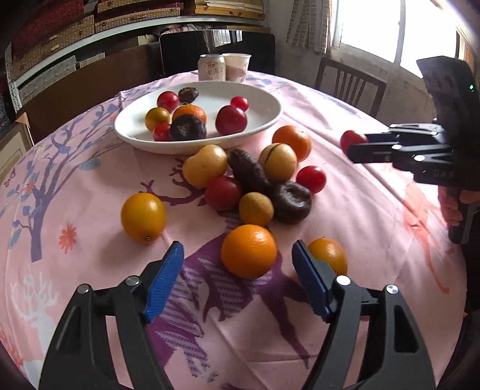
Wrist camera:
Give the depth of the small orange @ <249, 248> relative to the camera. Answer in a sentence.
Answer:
It's roughly 10.6 cm from the lens.
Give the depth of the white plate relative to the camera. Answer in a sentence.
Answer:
It's roughly 27.1 cm from the lens.
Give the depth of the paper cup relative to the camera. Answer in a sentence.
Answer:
It's roughly 34.6 cm from the lens.
